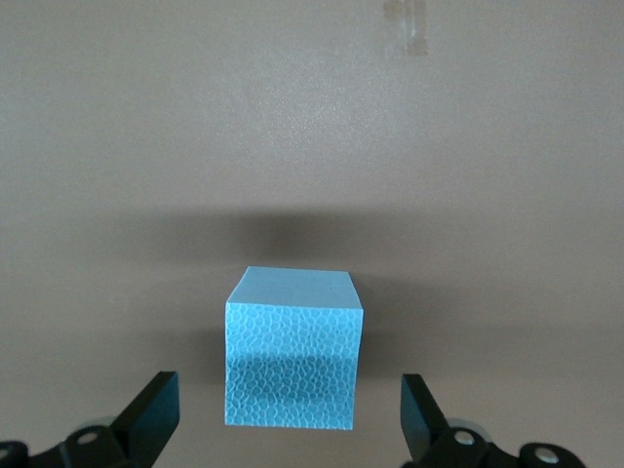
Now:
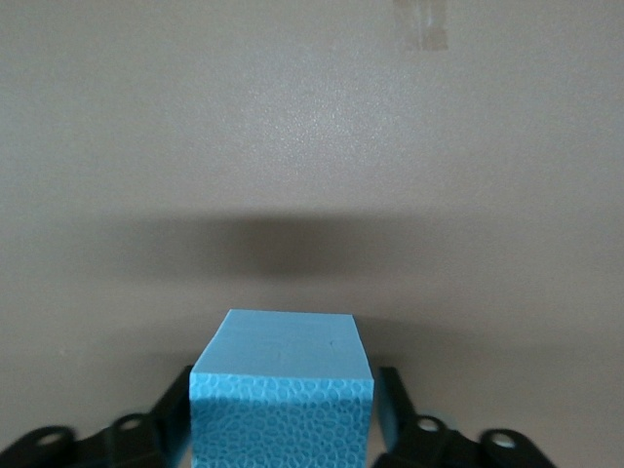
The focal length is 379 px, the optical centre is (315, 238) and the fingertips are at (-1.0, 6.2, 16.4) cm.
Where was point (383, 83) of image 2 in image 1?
[375, 82]
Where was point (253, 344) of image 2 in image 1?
[271, 286]
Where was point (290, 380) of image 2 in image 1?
[301, 308]
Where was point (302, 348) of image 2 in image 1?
[309, 291]
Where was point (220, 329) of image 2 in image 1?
[243, 278]
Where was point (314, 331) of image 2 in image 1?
[318, 283]
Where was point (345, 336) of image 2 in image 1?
[342, 284]
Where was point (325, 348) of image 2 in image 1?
[326, 291]
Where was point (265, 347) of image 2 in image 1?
[280, 290]
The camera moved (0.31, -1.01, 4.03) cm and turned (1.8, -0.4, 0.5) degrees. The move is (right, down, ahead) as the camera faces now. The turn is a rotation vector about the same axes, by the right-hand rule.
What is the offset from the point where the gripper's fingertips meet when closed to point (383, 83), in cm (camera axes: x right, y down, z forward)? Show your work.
In image 1: (375, 82)
Lens distortion: small
With the camera's turn undone = (375, 82) rotated by (-1.8, 0.4, -0.5) degrees = (376, 95)
Parallax in y = 95 − 83 = 12 px
Pixels from centre = 95 − 238 = -143 px
Depth = (focal length × move down − pixels from centre × move ahead) ÷ parallax = (379 × (-1.01) − (-143) × 4.03) ÷ 12 = (-382.79 − (-576.29)) ÷ 12 = 193.5 ÷ 12 = 16.1 cm
Right of the camera = (x − centre x) × depth ÷ focal length = (383 − 315) × 16.1 ÷ 379 = 2.9 cm
Down from the camera = (y − centre y) × depth ÷ focal length = (83 − 238) × 16.1 ÷ 379 = -6.6 cm
From the fingertips = (right, down, depth) − fingertips = (2.9, -6.6, 16.1) − (-1.0, 6.2, 16.4) = (3.9, -12.8, -0.3) cm
Is that point where the fingertips would close? no
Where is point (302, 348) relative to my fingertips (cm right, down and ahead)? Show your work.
In image 1: (309, 291)
Lens distortion: small
With the camera's turn undone = (309, 291) rotated by (-1.8, 0.4, -0.5) degrees = (312, 303)
Parallax in y = 303 − 348 = -45 px
Pixels from centre = 303 − 238 = 65 px
Depth = (focal length × move down − pixels from centre × move ahead) ÷ parallax = (379 × (-1.01) − 65 × 4.03) ÷ (-45) = (-382.79 − 261.95) ÷ (-45) = -644.74 ÷ (-45) = 14.3 cm
Right of the camera = (x − centre x) × depth ÷ focal length = (302 − 315) × 14.3 ÷ 379 = -0.5 cm
Down from the camera = (y − centre y) × depth ÷ focal length = (348 − 238) × 14.3 ÷ 379 = 4.2 cm
From the fingertips = (right, down, depth) − fingertips = (-0.5, 4.2, 14.3) − (-1.0, 6.2, 16.4) = (0.5, -2.0, -2.1) cm
Is that point where the fingertips would close? no
